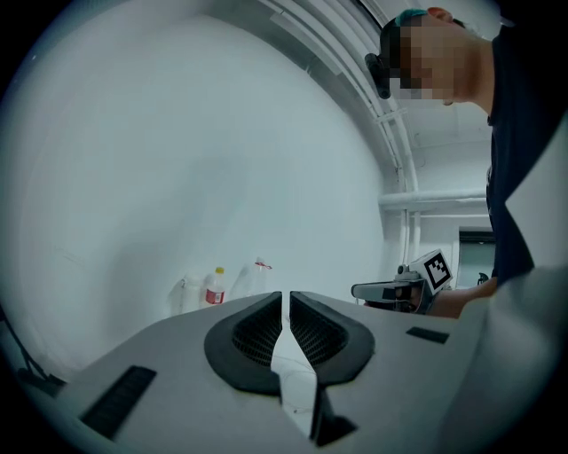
Prompt: How far does the camera sit from the spot at 407,208, in centimeters? Format: JSON
Response: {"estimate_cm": 149.4}

Prompt: The spot at 323,133 is how far from the camera, in centimeters? Format: JSON
Response: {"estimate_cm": 90.7}

Prompt: Report the depth value at the spot at 375,294. Measure in centimeters. Format: JSON
Response: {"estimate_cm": 18.8}

Prompt: What's the distance to the spot at 334,285 from the camera position, in centimeters? Format: JSON
Response: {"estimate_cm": 96.1}

